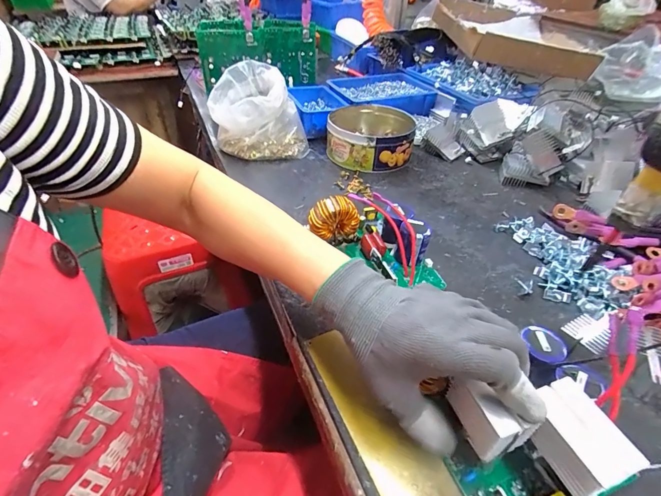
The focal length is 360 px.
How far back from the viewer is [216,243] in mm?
354

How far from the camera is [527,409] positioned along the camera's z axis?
206mm

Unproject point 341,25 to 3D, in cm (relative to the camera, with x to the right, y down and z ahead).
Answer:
(3.7, -73.6, 119.5)

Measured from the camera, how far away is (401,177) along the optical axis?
59.8 cm

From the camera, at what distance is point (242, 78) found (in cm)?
67.2

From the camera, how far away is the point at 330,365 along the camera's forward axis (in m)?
0.322

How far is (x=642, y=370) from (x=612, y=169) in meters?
0.368

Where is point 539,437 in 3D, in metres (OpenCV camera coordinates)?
(0.131, 0.119, 0.226)

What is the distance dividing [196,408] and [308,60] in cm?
74.5

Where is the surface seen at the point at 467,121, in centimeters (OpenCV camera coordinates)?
(24.5, -22.5, 64.4)

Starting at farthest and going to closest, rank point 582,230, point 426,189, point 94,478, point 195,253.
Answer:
1. point 195,253
2. point 426,189
3. point 582,230
4. point 94,478

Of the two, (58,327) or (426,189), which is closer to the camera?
(58,327)

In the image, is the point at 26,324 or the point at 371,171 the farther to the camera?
the point at 371,171

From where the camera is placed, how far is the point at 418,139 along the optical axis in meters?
0.686

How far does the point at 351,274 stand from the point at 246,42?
0.684 metres

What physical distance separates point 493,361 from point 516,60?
2.376ft

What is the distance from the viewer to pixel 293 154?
64.1cm

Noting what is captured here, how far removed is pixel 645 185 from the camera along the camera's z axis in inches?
8.47

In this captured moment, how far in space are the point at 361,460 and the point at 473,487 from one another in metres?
0.078

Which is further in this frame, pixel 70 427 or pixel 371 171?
pixel 371 171

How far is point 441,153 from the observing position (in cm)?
65.4

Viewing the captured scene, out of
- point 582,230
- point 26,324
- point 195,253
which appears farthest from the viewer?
point 195,253

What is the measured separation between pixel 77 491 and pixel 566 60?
3.110ft
